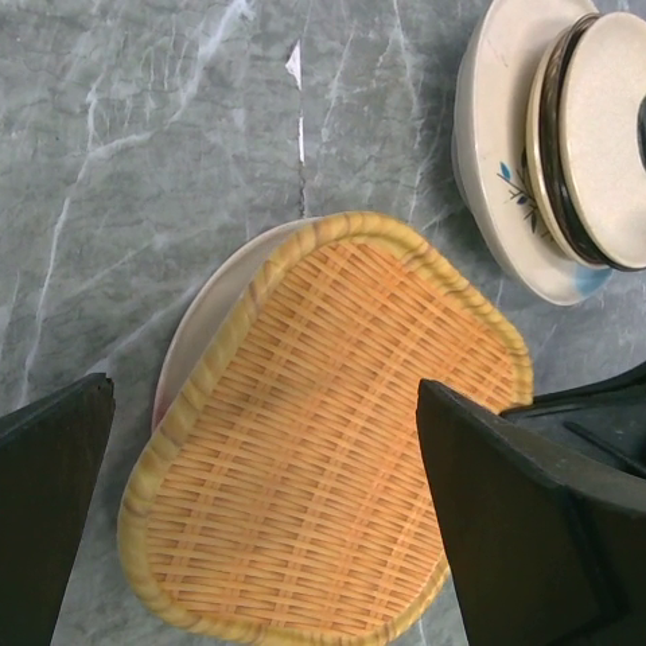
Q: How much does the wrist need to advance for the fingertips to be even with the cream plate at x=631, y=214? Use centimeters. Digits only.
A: 18.6
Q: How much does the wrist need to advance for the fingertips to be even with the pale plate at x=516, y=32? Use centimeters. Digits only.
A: 24.6
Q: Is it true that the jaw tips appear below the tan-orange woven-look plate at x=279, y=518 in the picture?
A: no
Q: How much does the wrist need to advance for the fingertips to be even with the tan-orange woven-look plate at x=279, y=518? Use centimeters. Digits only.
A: 0.6
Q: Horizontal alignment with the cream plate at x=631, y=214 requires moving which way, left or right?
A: right
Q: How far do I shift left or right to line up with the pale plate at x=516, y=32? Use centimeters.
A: 13.7 right
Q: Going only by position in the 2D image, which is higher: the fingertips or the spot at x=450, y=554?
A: the fingertips
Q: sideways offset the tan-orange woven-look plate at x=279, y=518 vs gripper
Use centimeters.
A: 0.3 right
